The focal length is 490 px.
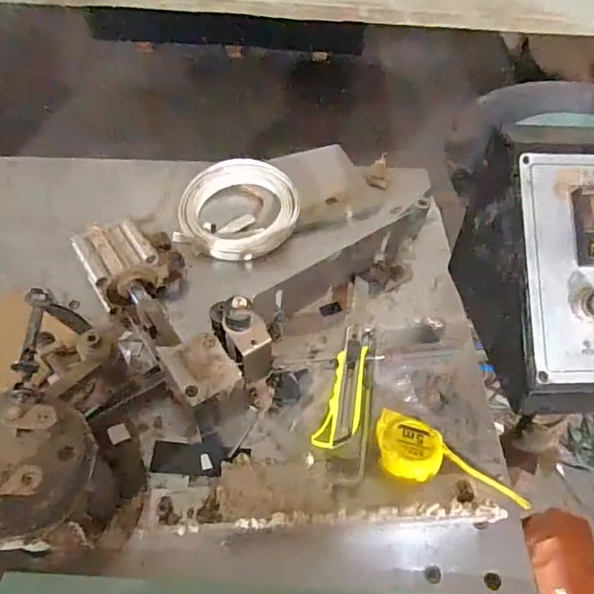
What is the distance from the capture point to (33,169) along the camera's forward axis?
28.60 inches

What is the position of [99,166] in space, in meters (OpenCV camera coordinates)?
(-0.302, -0.199, 0.766)

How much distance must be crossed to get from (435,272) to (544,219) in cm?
24.3

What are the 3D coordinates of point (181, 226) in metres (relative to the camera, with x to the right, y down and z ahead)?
(-0.162, -0.098, 0.694)

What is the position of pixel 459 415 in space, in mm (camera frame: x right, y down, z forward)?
(188, 138, 567)

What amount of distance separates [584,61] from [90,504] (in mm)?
1267

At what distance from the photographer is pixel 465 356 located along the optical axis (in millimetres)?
620

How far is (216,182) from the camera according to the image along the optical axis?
0.736m

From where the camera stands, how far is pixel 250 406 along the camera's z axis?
1.843 ft

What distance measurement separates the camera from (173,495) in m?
0.498

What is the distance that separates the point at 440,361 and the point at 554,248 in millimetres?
213

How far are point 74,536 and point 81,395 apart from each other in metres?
0.156

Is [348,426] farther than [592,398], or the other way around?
[348,426]

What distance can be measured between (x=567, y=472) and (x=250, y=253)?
3.997 ft

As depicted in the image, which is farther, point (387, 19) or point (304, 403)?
point (387, 19)

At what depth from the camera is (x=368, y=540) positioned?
0.478 metres

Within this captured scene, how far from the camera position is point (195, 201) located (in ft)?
2.367

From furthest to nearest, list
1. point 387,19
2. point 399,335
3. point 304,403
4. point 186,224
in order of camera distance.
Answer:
point 387,19 → point 186,224 → point 399,335 → point 304,403

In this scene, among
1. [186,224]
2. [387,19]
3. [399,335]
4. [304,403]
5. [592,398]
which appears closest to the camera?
[592,398]

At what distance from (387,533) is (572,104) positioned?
968 mm

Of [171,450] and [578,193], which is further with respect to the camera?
[171,450]

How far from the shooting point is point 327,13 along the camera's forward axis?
2.569 ft

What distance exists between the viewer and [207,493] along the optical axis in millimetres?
503
